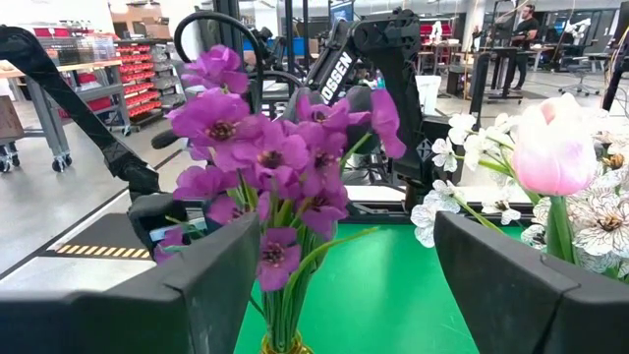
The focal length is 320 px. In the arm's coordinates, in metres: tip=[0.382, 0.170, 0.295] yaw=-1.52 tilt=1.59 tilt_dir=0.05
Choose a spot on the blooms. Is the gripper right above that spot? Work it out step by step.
Blooms: at (261, 161)
Spot straight below the gripper: below the image
Error right in the image: about -0.035 m
Error up in the image: about 0.053 m
Image right, in the arm's axes = (cos(yaw), sin(yaw)) = (cos(-1.52), sin(-1.52)) = (0.051, -0.999)
Image up, in the arm's axes = (-sin(yaw), cos(yaw)) = (0.999, 0.051)
Move = error right * image right + error up * image up = -0.035 * (0.051, -0.999) + 0.053 * (0.999, 0.051) = (0.051, 0.038) m
Goal = tip + move = (0.382, 0.170) + (0.051, 0.038) = (0.433, 0.208) m
Length of the move = sqrt(0.051^2 + 0.038^2) = 0.064 m
Lined up (within 0.02 m)? 0.064 >= 0.02, so no
